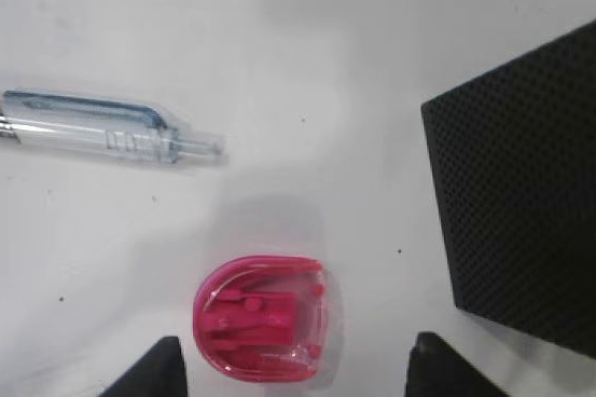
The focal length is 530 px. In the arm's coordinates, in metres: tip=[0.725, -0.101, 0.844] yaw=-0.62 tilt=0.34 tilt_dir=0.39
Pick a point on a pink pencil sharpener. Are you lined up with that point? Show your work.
Pink pencil sharpener: pixel (261, 306)
Going straight down, the gripper lands at: (269, 306)
Gap right in the image ≈ -0.002 m
Gap up in the image ≈ 0.000 m
Image right, in the arm's axes = (cos(yaw), sin(yaw)) = (cos(-0.62), sin(-0.62)) = (0.814, -0.581)
Image up, in the arm's axes = (-sin(yaw), cos(yaw)) = (0.581, 0.814)
Move = gap right * image right + gap up * image up = -0.002 * (0.814, -0.581) + 0.000 * (0.581, 0.814) = (-0.002, 0.001) m
Goal = tip + move = (0.725, -0.101) + (-0.002, 0.001) = (0.723, -0.100) m
Length of the move = sqrt((-0.002)^2 + 0.001^2) = 0.002 m
Lined up (within 0.02 m)? 0.002 < 0.02, so yes
